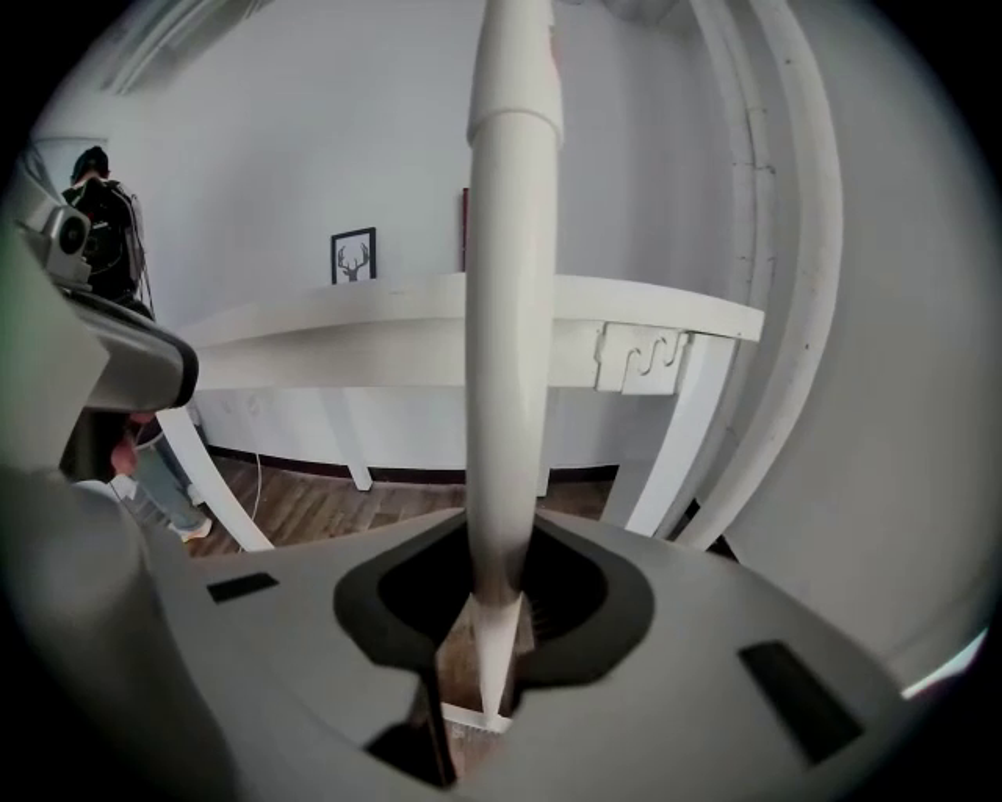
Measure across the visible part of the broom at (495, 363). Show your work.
Actual size ~ 2.2 cm
Opposite edges: (465, 363), (548, 364)
Size in the image = sqrt((548 - 465)**2 + (364 - 363)**2) = 83 px
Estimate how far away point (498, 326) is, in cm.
5.5
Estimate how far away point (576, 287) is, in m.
0.114
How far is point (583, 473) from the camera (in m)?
0.931
